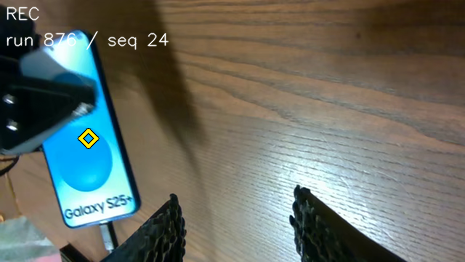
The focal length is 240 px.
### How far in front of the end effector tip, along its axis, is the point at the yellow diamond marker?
around 9.8 cm

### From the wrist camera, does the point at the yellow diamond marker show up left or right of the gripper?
left

